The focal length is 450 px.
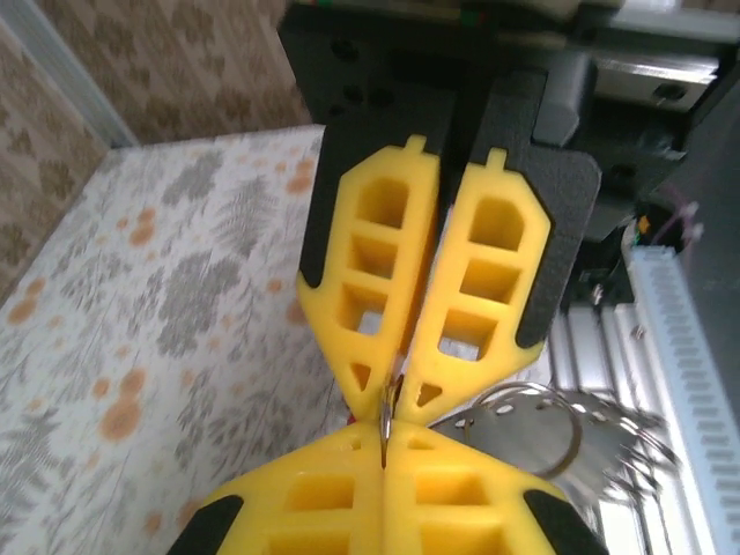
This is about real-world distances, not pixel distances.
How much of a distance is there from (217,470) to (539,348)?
0.404 m

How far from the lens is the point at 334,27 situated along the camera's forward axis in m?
0.100

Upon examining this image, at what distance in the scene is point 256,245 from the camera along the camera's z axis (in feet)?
1.920

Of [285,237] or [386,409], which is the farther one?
[285,237]

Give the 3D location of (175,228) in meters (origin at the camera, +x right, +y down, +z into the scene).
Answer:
(-0.284, -0.071, 0.641)

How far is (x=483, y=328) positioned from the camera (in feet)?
0.323

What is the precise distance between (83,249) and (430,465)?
2.401 ft

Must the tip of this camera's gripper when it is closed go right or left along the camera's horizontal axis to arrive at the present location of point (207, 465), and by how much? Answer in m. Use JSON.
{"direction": "left", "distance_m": 0.158}

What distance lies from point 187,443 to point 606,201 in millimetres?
438

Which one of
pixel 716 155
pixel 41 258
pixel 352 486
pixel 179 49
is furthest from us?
pixel 179 49

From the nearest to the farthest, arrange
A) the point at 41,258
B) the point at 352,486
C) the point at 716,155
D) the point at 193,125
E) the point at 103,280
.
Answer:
1. the point at 352,486
2. the point at 716,155
3. the point at 103,280
4. the point at 41,258
5. the point at 193,125

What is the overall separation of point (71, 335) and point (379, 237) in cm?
60.0

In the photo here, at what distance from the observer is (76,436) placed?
46.8 centimetres

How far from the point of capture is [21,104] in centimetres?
69.3

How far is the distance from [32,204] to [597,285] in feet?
2.674

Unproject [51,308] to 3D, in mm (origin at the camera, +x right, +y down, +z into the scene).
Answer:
(-430, 40, 594)

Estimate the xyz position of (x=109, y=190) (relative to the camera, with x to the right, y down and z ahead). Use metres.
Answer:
(-0.435, -0.145, 0.735)

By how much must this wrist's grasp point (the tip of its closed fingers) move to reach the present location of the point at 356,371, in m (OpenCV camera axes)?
(-0.006, -0.013, 0.008)

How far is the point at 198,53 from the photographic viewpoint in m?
0.712

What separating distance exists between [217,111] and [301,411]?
0.595m

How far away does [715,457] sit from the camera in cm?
34.2

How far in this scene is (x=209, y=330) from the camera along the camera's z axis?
0.517m

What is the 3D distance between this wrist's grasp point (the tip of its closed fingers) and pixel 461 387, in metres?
0.020

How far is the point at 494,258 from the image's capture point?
92mm

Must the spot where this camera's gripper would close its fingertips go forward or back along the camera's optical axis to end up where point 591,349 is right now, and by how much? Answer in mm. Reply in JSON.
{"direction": "forward", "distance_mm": 318}

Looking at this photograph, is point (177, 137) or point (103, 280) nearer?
point (103, 280)

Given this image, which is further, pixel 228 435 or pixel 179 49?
pixel 179 49
